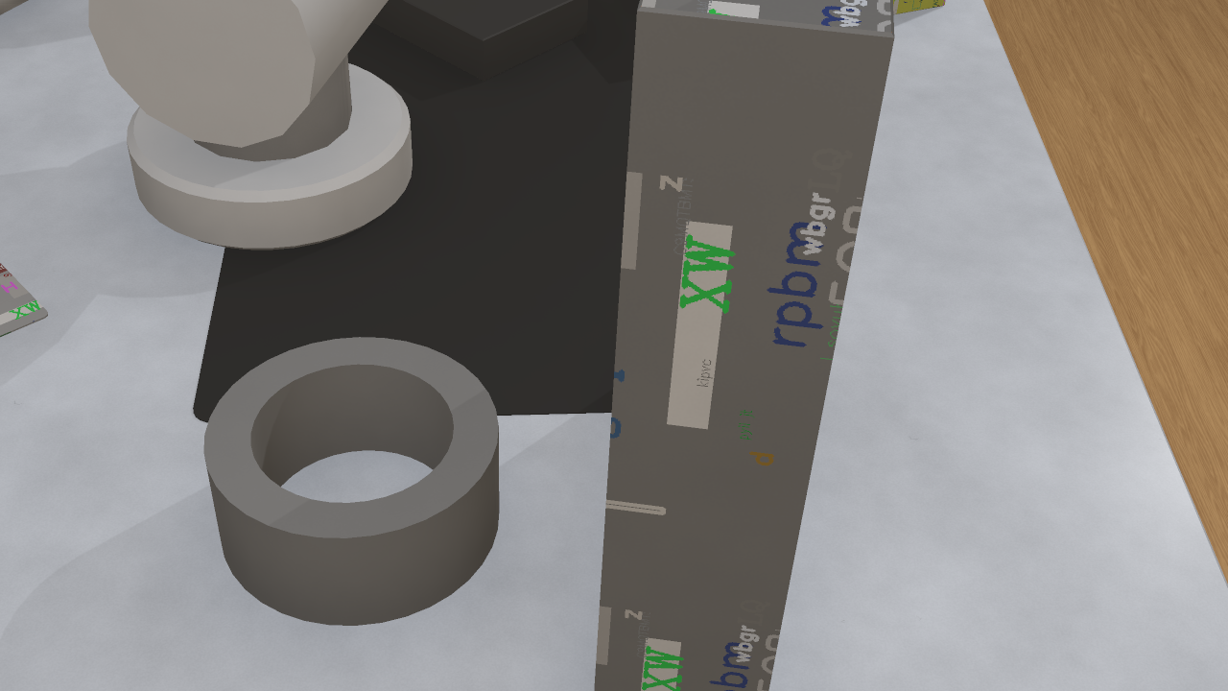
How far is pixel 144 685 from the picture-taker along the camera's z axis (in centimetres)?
50.6

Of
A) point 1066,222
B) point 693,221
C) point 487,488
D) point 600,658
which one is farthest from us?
point 1066,222

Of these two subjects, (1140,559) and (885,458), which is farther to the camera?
(885,458)

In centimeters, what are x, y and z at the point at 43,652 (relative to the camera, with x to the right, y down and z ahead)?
(-20.6, 11.1, 51.5)

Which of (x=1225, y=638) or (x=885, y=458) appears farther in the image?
(x=885, y=458)

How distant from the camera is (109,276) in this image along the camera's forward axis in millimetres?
683

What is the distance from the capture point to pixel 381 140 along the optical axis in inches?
28.37

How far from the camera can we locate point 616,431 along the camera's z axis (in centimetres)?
39.7

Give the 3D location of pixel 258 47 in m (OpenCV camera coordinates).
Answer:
(-0.159, -0.133, 0.636)

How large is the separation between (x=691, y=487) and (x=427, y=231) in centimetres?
35.0

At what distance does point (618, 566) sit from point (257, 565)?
0.160 meters

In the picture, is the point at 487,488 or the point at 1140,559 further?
the point at 1140,559

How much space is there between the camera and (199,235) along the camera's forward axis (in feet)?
2.293

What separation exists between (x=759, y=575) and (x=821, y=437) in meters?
0.201

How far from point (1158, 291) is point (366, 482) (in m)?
1.601

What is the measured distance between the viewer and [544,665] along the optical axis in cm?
52.1

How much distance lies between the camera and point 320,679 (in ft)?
1.678

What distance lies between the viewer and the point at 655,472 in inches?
15.96

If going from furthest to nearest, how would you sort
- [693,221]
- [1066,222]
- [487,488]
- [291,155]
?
1. [1066,222]
2. [291,155]
3. [487,488]
4. [693,221]

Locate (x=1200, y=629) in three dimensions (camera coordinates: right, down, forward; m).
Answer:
(0.226, 0.109, 0.549)

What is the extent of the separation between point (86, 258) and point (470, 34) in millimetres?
259

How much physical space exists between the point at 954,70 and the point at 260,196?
437 mm

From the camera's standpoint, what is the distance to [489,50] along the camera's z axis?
2.723 feet
